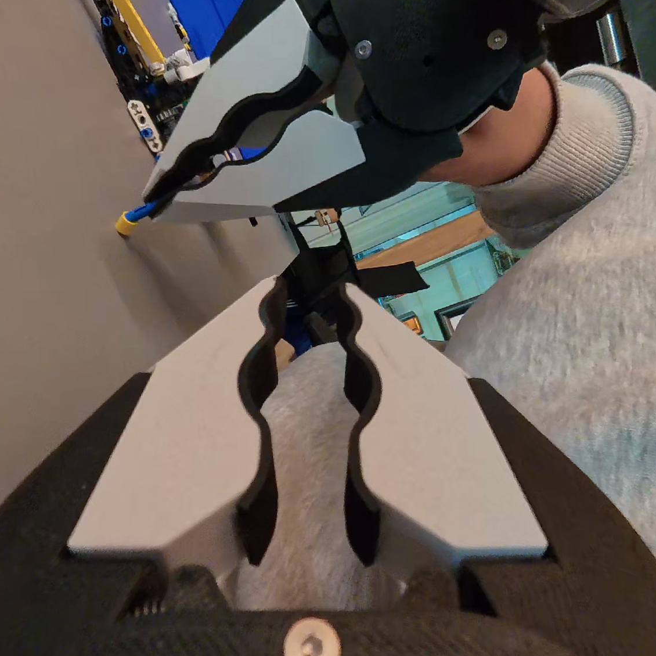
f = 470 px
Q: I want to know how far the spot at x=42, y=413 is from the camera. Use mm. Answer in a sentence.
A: The camera is separated from the spot at x=42, y=413 by 126 mm.
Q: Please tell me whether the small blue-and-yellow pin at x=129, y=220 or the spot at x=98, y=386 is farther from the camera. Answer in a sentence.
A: Seen from the camera, of the small blue-and-yellow pin at x=129, y=220 and the spot at x=98, y=386 the further one is the small blue-and-yellow pin at x=129, y=220.
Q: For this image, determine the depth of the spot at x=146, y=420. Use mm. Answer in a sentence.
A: The distance from the camera to the spot at x=146, y=420 is 83 mm.
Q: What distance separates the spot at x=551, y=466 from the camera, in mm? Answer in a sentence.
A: Along the camera's viewing axis, the spot at x=551, y=466 is 77 mm out.
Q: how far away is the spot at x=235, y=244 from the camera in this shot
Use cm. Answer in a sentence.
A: Relative to the camera, the spot at x=235, y=244 sits at a depth of 41.7 cm.
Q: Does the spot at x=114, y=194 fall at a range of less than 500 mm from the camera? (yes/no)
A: yes
